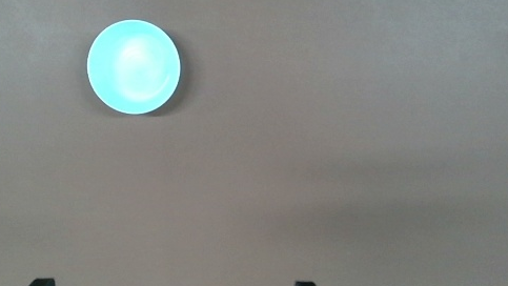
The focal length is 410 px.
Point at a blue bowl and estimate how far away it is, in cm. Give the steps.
Pixel: (135, 67)
Edge pixels: (87, 67), (181, 67)
Size in pixels = 181 - 87 = 94 px
Physical size ~ 12.2 cm
Distance from the camera = focal length * physical size / size in pixels = 410 * 12.2 / 94 = 53.2 cm
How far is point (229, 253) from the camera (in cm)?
60.7
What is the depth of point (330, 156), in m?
0.584
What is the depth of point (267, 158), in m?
0.584
